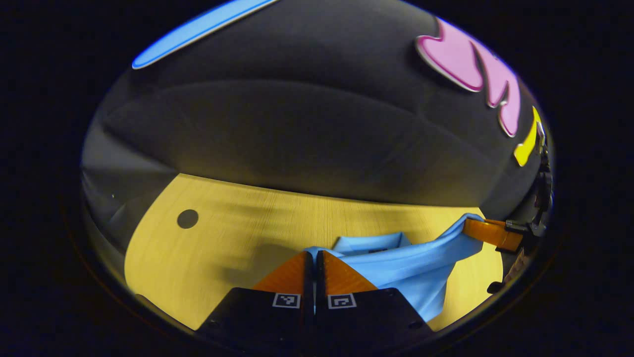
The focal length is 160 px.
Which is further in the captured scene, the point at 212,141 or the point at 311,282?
the point at 212,141

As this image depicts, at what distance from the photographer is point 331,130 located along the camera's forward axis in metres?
0.169

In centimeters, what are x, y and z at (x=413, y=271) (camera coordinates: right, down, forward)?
(15.0, 16.1, 16.9)

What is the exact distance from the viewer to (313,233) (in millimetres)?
276

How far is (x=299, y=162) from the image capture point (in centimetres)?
21.7

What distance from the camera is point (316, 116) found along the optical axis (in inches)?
6.01

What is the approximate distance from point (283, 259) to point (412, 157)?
0.271 metres

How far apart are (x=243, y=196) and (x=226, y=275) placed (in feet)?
0.645

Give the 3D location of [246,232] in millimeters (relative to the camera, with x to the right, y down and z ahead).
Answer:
(-127, 108, 252)

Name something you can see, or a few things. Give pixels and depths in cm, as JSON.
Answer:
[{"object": "shirt", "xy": [403, 265], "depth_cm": 17.5}]

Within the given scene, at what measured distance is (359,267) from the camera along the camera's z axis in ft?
0.565

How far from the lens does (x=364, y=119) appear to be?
15.4cm

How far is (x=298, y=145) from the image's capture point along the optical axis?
0.189 metres

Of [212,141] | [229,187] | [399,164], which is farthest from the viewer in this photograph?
[229,187]

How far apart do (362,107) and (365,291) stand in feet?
0.571

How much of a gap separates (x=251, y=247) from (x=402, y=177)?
0.958ft

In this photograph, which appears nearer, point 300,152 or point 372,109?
point 372,109

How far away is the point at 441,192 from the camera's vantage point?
0.946ft
